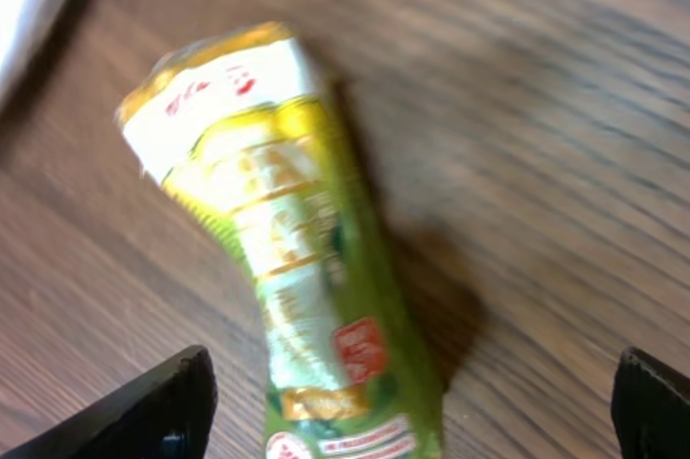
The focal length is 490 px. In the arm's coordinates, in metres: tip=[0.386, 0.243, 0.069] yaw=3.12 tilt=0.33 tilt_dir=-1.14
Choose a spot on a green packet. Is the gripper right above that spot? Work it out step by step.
Green packet: pixel (231, 128)
Spot straight below the gripper: (444, 269)
Error right in the image: about -0.052 m
Error up in the image: about 0.048 m
Image right, in the arm's axes = (cos(yaw), sin(yaw)) = (cos(3.12), sin(3.12)) = (-1.000, 0.022)
Image up, in the arm's axes = (-sin(yaw), cos(yaw)) = (-0.022, -1.000)
Move = error right * image right + error up * image up = -0.052 * (-1.000, 0.022) + 0.048 * (-0.022, -1.000) = (0.051, -0.049) m
Goal = tip + move = (0.386, 0.243) + (0.051, -0.049) = (0.437, 0.194) m
Length of the move = sqrt(0.051^2 + (-0.049)^2) = 0.071 m
Lined up (within 0.02 m)? 0.071 >= 0.02, so no
